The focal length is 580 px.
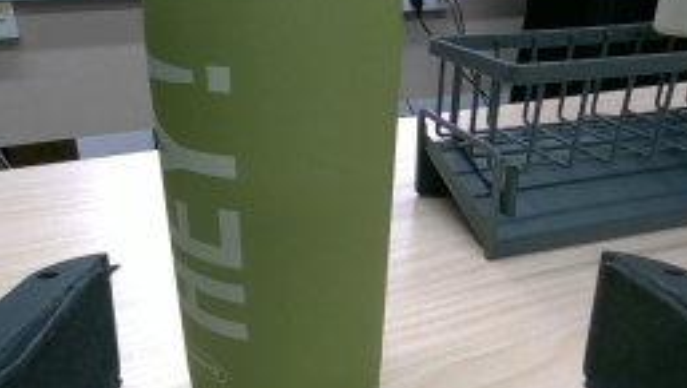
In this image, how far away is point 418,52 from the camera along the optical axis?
182.3 centimetres

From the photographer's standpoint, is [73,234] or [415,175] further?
[415,175]

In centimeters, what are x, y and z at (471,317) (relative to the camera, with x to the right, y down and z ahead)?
(6.0, 5.8, 27.4)

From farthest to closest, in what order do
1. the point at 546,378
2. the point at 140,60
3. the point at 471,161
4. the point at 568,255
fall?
the point at 140,60, the point at 471,161, the point at 568,255, the point at 546,378

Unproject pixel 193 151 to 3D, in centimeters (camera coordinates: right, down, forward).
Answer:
(-3.9, -1.1, 14.8)

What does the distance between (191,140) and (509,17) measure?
1.90 m

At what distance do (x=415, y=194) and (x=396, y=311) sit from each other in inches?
5.83

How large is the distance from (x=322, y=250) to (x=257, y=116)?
0.04 meters

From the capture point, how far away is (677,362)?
78mm

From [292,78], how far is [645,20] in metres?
1.67

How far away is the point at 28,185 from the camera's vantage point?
0.42m

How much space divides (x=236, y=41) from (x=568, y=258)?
9.99 inches

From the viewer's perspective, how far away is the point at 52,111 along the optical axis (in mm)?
1479

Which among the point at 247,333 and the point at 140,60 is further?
the point at 140,60

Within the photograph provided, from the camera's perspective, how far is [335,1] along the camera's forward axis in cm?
13.7

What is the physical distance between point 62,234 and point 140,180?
9.2 centimetres

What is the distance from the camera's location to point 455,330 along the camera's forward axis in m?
0.27

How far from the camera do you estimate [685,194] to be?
37.1 cm

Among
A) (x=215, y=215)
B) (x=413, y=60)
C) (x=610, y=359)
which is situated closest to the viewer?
(x=610, y=359)

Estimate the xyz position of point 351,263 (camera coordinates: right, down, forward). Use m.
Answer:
(0.002, 0.020, 0.168)

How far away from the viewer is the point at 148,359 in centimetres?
24.1

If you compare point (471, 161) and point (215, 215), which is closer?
point (215, 215)

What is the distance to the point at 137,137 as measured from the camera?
237.2 cm
